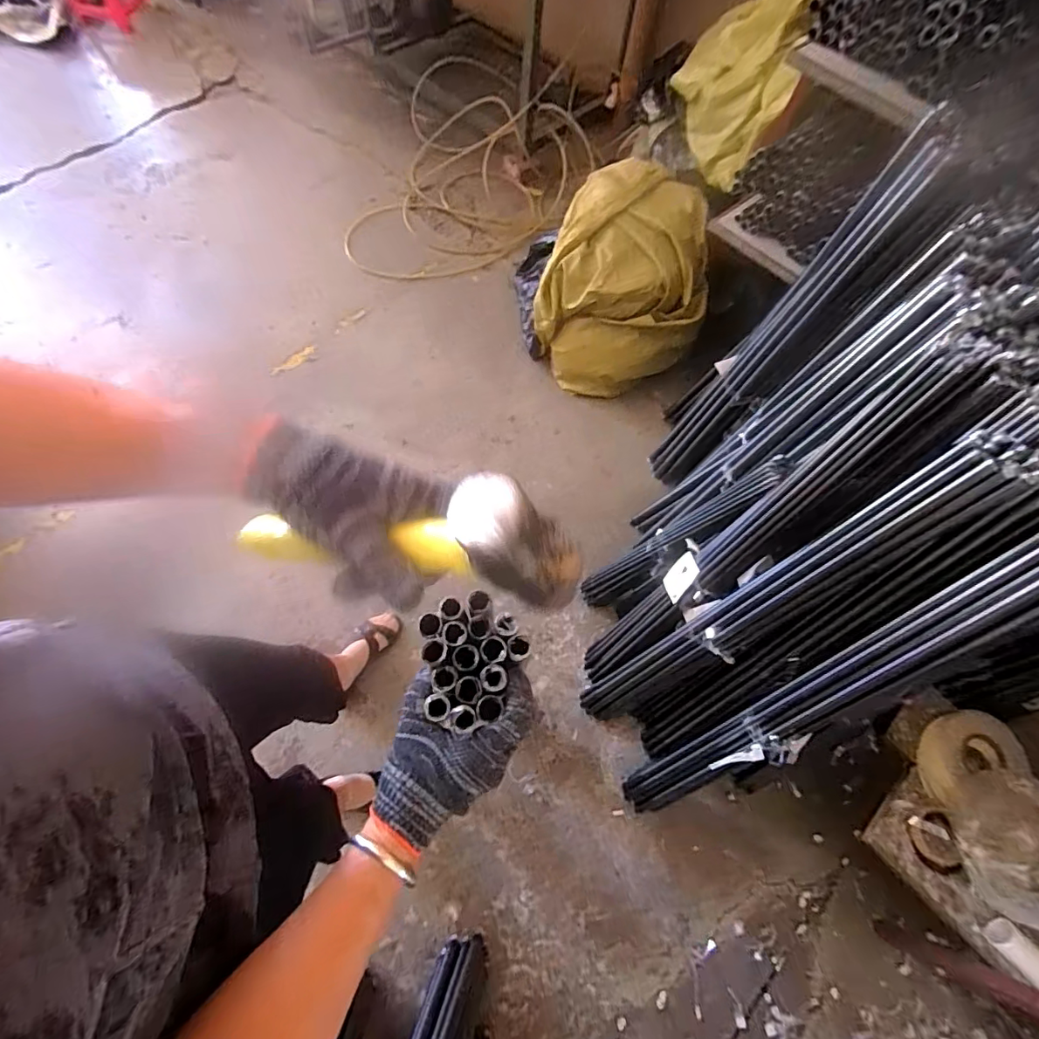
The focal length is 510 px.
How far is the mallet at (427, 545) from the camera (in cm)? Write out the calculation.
Endpoints: (246, 523), (579, 585)
Physical size ≈ 20.3 cm
Size in pixels = √((579 − 246)² + (585 − 523)²) = 339 px
Distance = focal length × physical size / size in pixels = 510 × 20.3 / 339 = 30.5 cm
